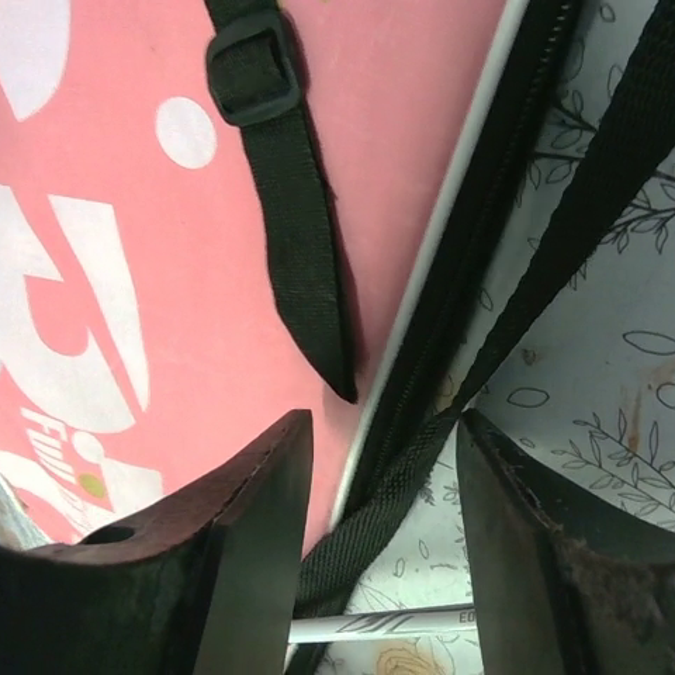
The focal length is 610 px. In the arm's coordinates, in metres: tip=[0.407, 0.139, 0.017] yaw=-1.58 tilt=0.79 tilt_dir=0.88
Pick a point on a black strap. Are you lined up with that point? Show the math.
Black strap: pixel (255, 62)
Where the gripper would land if lowered vertically: (386, 417)
Offset right in the image ≈ -0.020 m
Offset up in the image ≈ 0.080 m
Image right, in the arm's axes = (cos(yaw), sin(yaw)) = (cos(-1.58), sin(-1.58)) = (-0.009, -1.000)
Image up, in the arm's axes = (-sin(yaw), cos(yaw)) = (1.000, -0.009)
Move = offset right × image right + offset up × image up = -0.020 × (-0.009, -1.000) + 0.080 × (1.000, -0.009) = (0.080, 0.019) m
Target = tip + move = (0.407, 0.139) + (0.080, 0.019) = (0.487, 0.158) m
Distance to move = √(0.080² + 0.019²) = 0.082 m
Lined up (within 0.02 m)? 0.082 ≥ 0.02, so no
